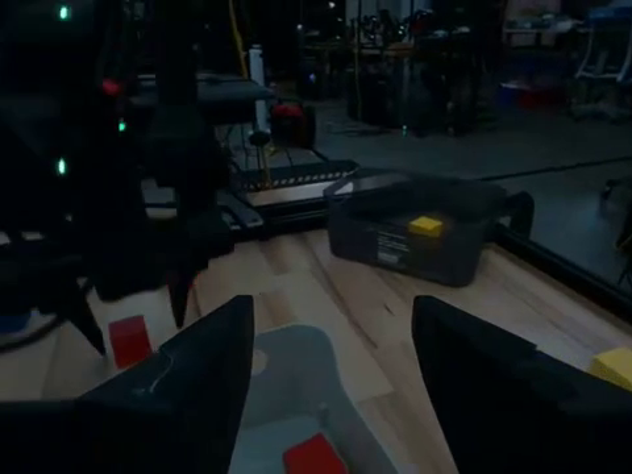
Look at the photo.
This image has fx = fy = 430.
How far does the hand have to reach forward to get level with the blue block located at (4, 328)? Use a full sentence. The blue block located at (4, 328) lies ahead of the gripper tips, along the gripper axis, by 27 cm.
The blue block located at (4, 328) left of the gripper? yes
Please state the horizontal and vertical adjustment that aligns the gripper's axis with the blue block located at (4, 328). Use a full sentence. The alignment correction needed for the blue block located at (4, 328) in the gripper's own frame is 30 cm left and 18 cm down.
